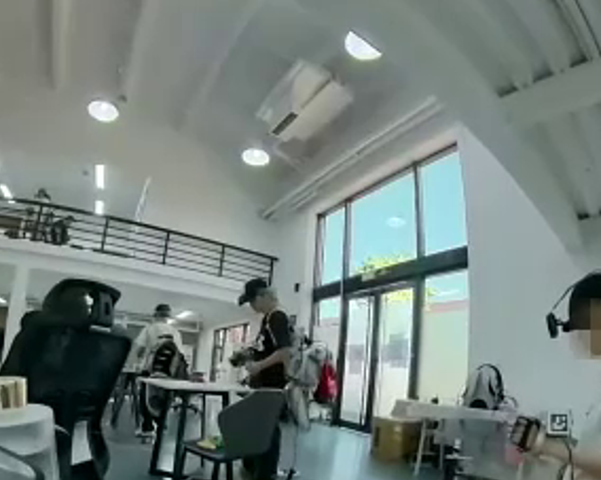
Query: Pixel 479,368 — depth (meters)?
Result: 2.57 metres.
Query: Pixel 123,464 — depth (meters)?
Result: 1.77 metres.
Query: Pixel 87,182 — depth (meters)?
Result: 5.70 metres.
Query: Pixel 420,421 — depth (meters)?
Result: 3.14 metres.
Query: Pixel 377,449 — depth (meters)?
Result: 3.19 metres.
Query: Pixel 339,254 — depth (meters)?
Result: 6.10 metres.
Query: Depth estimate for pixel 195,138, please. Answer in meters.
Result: 6.67 metres.
